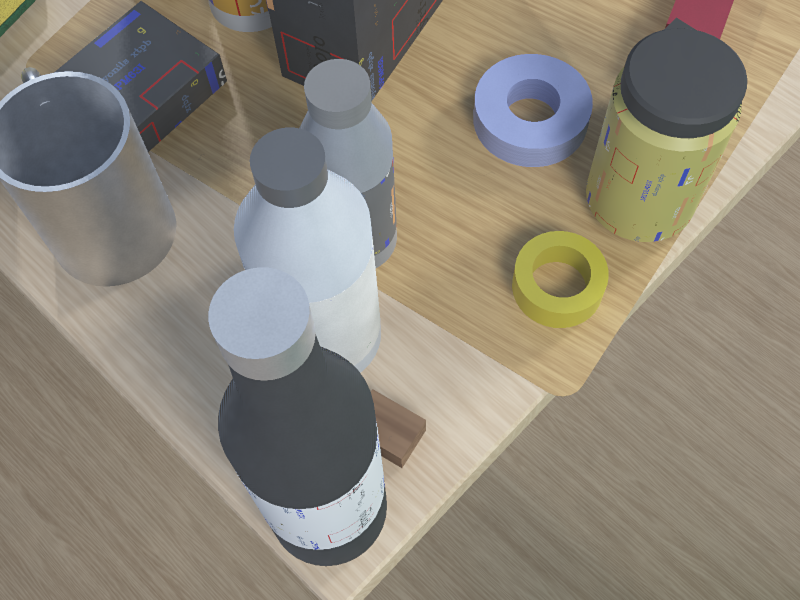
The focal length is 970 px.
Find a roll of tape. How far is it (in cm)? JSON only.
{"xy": [528, 135], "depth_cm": 56.9}
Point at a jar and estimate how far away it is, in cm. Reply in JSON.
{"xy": [664, 133], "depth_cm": 46.5}
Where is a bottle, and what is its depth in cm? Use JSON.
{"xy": [313, 239], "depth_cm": 40.4}
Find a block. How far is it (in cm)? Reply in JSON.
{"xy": [396, 429], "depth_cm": 49.4}
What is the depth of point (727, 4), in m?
0.60
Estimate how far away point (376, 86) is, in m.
0.60
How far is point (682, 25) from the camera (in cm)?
56.6
